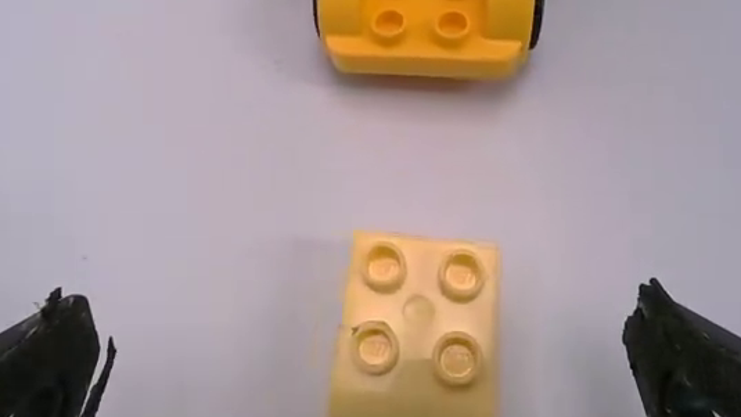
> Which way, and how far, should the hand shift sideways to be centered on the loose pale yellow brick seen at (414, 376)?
Right by 1.1 centimetres.
